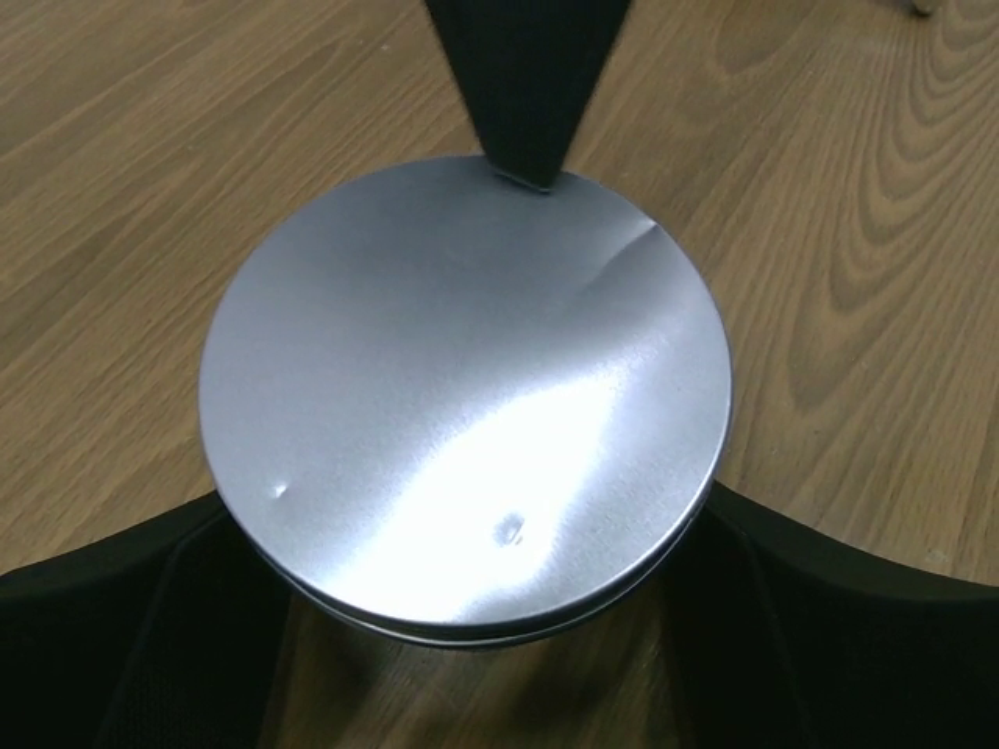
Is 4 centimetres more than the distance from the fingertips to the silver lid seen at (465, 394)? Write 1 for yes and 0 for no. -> 0
